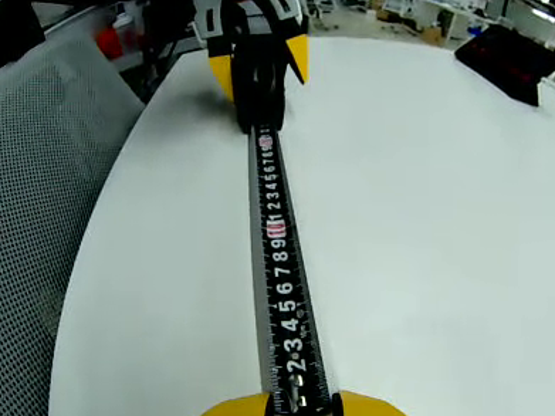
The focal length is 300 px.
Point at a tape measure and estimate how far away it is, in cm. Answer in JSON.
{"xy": [287, 324], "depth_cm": 13.9}
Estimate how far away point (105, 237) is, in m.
0.17
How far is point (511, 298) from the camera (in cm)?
15.3
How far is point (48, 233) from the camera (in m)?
0.18
